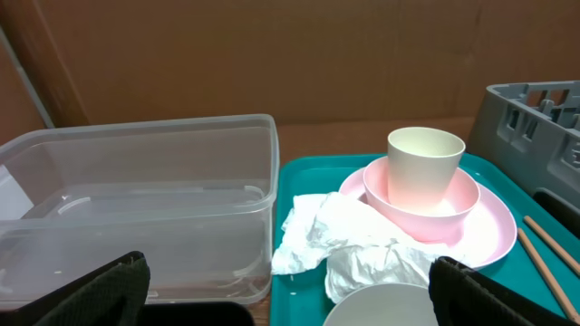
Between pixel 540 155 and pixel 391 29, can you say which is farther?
pixel 391 29

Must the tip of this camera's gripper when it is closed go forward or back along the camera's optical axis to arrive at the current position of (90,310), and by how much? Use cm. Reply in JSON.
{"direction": "back", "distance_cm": 2.7}

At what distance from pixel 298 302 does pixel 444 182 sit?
0.608ft

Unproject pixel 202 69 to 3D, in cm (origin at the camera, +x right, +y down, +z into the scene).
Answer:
(-17.0, -18.3, 56.6)

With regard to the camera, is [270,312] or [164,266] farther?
[164,266]

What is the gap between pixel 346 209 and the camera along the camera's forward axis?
0.295 metres

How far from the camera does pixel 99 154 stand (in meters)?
0.395

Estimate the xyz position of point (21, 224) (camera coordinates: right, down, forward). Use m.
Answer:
(-0.230, 0.051, 0.248)

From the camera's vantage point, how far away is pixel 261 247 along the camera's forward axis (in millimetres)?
285

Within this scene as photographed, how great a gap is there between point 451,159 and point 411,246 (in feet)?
0.351

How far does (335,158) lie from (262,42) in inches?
10.27

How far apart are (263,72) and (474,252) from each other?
0.450 metres

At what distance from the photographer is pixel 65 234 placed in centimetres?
25.7

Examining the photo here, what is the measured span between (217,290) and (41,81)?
603 mm

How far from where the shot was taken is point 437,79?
0.567 meters

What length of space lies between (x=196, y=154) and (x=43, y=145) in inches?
7.77

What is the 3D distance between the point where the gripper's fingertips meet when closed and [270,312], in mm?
170

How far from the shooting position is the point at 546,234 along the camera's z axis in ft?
1.009

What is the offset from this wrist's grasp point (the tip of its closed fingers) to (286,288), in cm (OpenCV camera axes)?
(-0.3, 8.1, 17.5)

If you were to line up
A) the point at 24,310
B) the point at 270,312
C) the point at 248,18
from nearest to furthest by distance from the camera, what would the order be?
the point at 24,310 < the point at 270,312 < the point at 248,18

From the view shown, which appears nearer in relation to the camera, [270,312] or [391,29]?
[270,312]

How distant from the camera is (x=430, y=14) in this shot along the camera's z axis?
510 mm

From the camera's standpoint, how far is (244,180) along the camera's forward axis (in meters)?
0.421

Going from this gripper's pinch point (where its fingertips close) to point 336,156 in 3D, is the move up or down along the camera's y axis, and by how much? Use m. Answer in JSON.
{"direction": "up", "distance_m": 0.046}

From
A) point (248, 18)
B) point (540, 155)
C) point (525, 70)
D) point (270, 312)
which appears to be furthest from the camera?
point (525, 70)

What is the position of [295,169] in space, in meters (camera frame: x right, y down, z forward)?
(0.007, 0.008, 0.439)

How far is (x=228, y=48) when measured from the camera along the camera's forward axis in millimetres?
545
